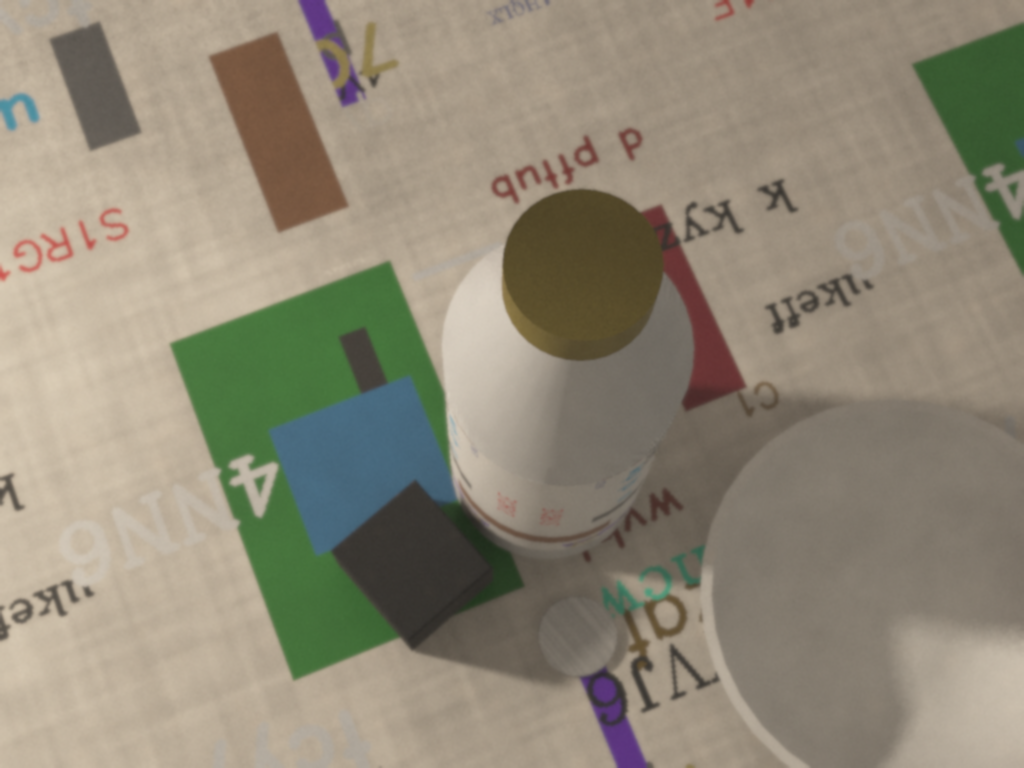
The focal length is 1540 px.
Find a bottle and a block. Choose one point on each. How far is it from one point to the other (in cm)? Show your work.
Bottle: at (563, 373), depth ≈ 30.4 cm
Block: at (413, 564), depth ≈ 41.5 cm
Gap across the image ≈ 6.3 cm
Depth gap = 41.5 - 30.4 = 11.1 cm
Straight-line distance = sqrt(gap across the image^2 + depth gap^2) = sqrt(6.3^2 + 11.1^2) = 12.8 cm
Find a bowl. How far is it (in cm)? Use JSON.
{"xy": [875, 590], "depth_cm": 43.7}
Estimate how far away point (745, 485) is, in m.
0.417
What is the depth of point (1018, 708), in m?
0.418
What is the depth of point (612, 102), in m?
0.481
